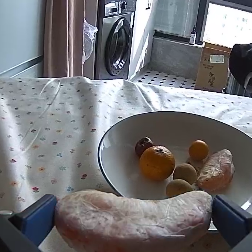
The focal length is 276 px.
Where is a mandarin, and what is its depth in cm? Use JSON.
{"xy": [157, 163], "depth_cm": 28.6}
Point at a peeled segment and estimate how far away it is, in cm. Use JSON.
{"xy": [134, 225], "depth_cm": 11.7}
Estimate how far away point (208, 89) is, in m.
2.468
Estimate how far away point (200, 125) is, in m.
0.368
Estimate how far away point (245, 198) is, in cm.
28.1
